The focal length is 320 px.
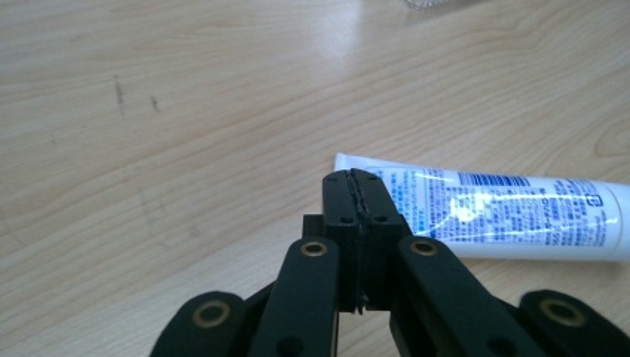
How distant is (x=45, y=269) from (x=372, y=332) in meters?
0.165

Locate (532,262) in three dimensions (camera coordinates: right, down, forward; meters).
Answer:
(0.115, 0.044, 0.169)

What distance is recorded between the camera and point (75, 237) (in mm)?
170

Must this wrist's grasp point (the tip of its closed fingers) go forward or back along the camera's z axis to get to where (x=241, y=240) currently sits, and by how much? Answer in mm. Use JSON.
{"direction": "forward", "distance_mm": 60}

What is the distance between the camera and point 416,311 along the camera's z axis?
0.206ft

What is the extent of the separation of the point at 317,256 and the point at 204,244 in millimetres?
117

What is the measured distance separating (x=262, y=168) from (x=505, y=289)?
146 mm

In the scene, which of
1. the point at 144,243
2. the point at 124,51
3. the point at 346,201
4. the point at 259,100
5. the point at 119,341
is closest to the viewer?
the point at 346,201

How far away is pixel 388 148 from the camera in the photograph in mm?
204

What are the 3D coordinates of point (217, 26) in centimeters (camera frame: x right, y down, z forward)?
(-7.9, -12.4, 26.1)

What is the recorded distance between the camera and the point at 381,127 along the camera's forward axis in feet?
0.698

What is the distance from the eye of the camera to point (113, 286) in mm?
158

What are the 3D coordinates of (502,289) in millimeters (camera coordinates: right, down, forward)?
(95, 56, 162)

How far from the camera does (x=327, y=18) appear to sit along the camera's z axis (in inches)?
10.64

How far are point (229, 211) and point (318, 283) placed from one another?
0.127 metres

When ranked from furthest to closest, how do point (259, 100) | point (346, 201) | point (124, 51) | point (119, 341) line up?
point (124, 51)
point (259, 100)
point (119, 341)
point (346, 201)

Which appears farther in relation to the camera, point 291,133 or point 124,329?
point 291,133

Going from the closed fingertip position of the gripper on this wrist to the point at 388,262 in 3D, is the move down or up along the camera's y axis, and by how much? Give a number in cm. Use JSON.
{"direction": "down", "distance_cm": 1.8}

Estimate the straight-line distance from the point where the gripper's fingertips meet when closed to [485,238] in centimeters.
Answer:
8.6

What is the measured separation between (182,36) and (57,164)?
5.15 inches

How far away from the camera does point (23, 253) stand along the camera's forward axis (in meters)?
0.165

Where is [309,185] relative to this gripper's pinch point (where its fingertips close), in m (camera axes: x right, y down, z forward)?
(-0.013, 0.002, 0.078)

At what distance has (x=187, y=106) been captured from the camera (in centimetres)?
21.8

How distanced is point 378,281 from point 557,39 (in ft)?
0.975

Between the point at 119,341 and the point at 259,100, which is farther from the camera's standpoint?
the point at 259,100

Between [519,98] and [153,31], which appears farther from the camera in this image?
[153,31]

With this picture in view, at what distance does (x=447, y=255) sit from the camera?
0.069 m
